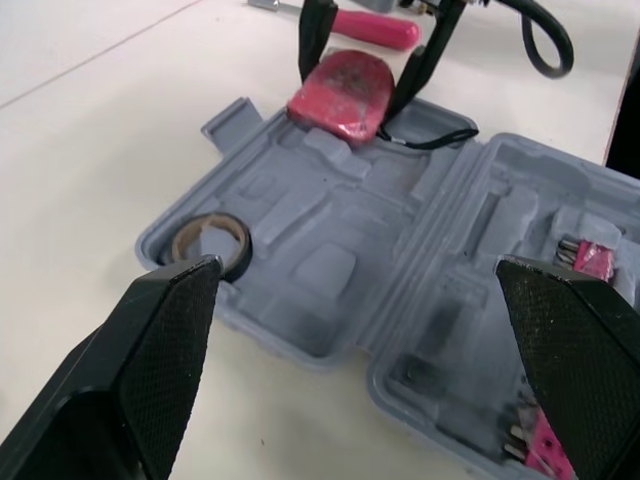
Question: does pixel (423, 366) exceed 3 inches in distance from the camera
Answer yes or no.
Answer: Yes

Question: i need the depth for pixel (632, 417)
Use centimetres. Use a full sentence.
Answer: Looking through the camera, pixel (632, 417) is about 5.9 centimetres away.

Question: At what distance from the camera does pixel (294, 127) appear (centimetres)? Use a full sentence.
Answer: Pixel (294, 127) appears at a camera distance of 27.0 centimetres.

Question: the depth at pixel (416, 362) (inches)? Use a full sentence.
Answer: Along the camera's viewing axis, pixel (416, 362) is 7.1 inches out.

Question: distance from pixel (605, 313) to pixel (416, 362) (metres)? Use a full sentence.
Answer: The direct distance between pixel (605, 313) and pixel (416, 362) works out to 0.123 metres.

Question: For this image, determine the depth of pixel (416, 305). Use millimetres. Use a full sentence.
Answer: Along the camera's viewing axis, pixel (416, 305) is 187 millimetres out.

